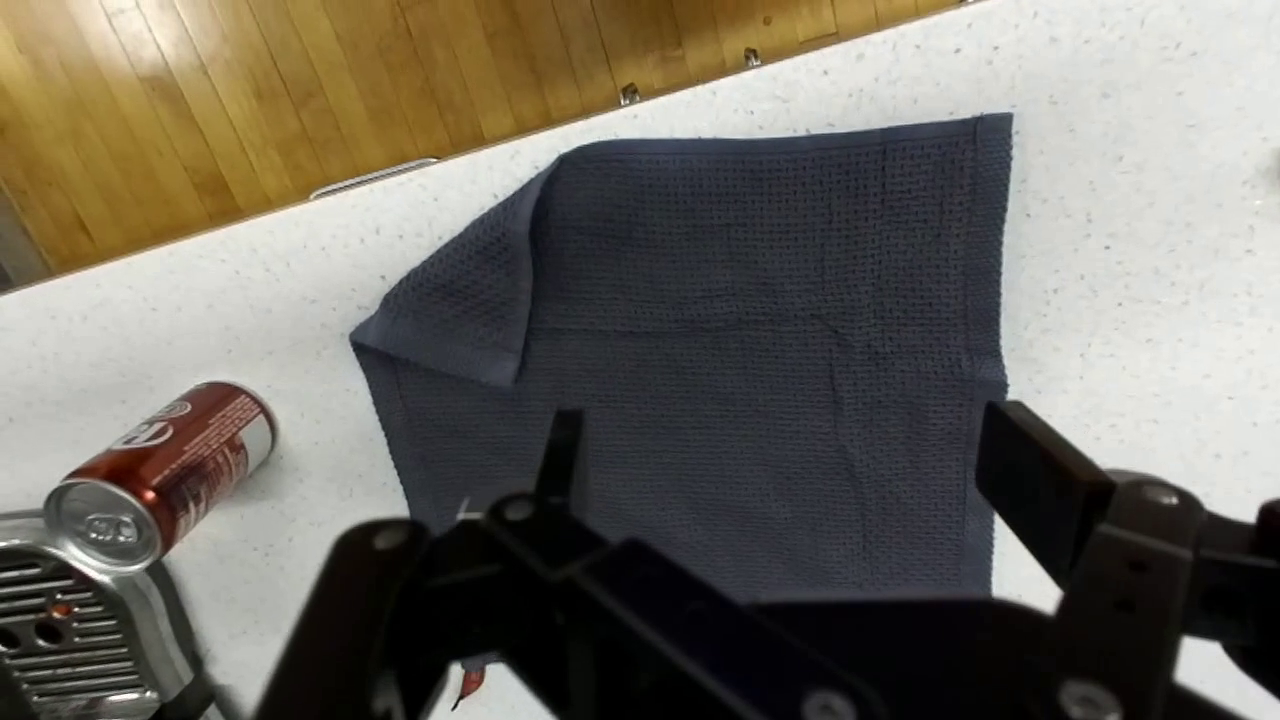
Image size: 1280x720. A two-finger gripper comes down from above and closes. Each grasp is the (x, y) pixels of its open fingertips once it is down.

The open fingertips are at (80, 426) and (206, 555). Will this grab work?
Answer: Yes

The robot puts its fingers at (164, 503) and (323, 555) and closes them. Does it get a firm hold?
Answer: No

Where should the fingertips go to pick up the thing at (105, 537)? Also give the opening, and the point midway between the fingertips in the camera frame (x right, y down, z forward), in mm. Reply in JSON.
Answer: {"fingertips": [[87, 435], [205, 546]], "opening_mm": 78, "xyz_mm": [-250, 71, 366]}

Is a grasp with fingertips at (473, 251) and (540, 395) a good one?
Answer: No

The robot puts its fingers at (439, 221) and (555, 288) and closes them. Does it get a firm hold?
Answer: Yes

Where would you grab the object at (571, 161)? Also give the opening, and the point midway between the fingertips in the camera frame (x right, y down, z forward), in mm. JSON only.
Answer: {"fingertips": [[437, 214], [561, 280]], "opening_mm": 70, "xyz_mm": [-75, -53, 372]}

